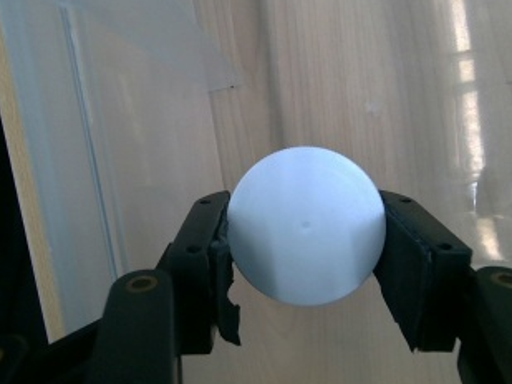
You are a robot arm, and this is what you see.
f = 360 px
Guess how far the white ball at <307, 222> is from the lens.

87 millimetres

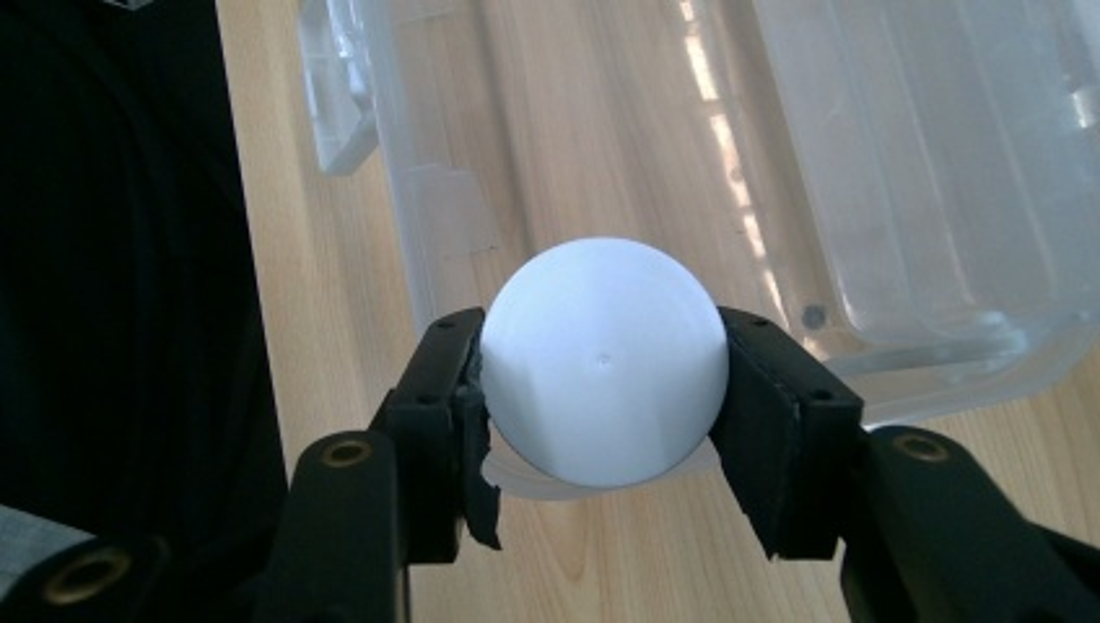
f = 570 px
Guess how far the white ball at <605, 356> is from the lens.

88 millimetres

